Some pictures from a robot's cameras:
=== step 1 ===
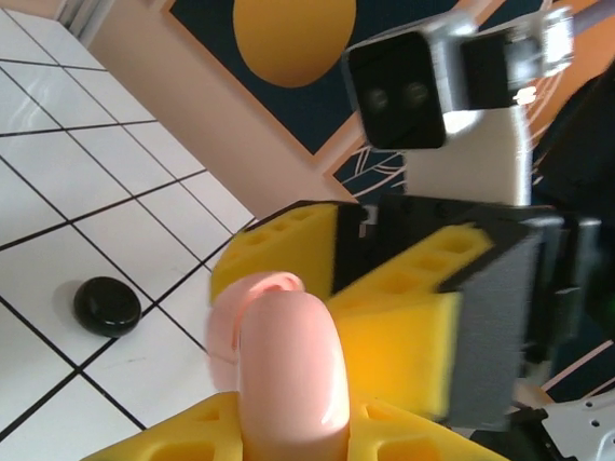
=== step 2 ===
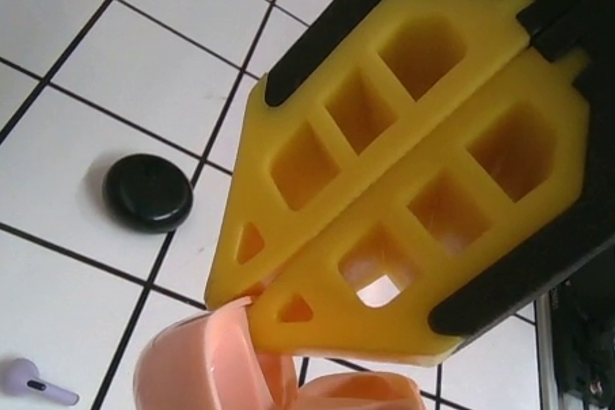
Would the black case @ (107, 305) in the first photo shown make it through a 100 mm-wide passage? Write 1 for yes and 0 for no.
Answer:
1
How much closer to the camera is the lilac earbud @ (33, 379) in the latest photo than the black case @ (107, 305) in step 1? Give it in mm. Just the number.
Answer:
68
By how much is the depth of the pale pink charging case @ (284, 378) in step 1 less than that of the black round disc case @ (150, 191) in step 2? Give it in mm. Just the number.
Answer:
225
